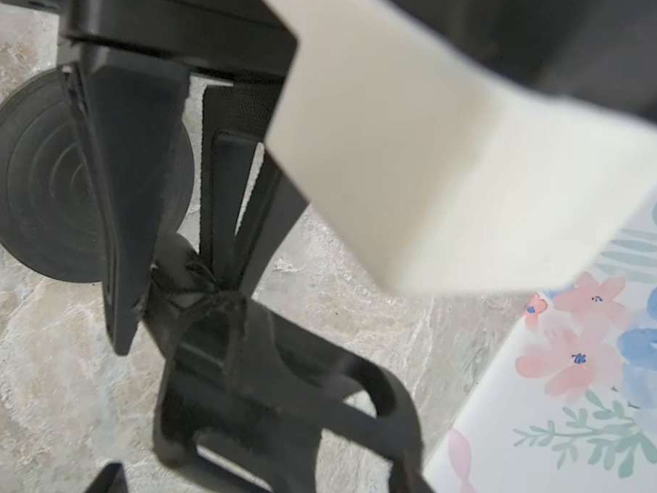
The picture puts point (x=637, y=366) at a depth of 55.9 centimeters.
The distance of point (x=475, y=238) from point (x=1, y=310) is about 28.5 centimeters.
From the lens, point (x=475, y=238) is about 5.2 centimeters away.
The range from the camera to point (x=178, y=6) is 9.2 centimeters.
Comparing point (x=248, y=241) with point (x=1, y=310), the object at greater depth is point (x=1, y=310).
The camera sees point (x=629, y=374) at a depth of 55.9 centimeters.
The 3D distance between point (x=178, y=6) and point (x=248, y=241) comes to 6.6 centimeters.
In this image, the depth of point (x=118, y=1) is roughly 8.5 centimeters.
